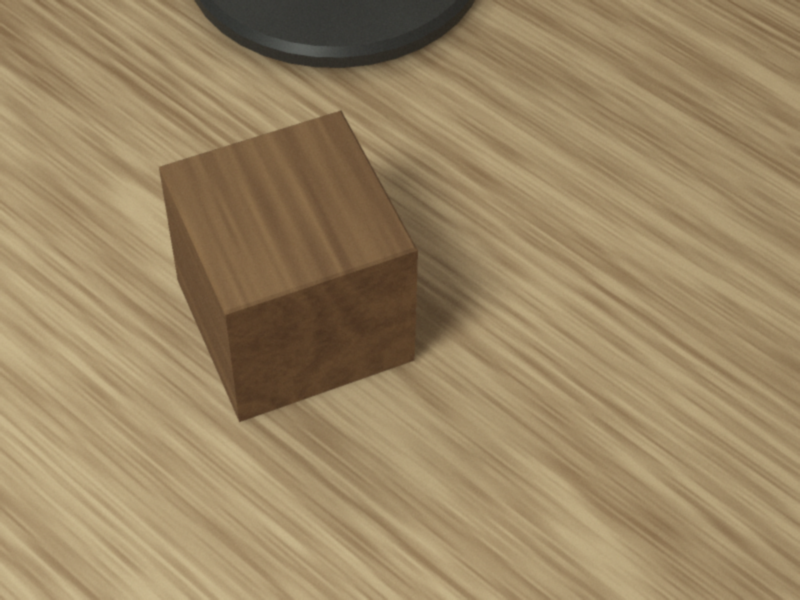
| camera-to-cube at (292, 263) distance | 35.2cm |
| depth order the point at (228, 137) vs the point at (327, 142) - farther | the point at (228, 137) |
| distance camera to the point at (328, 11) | 44.6cm |
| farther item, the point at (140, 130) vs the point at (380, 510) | the point at (140, 130) |
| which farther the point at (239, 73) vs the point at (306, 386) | the point at (239, 73) |
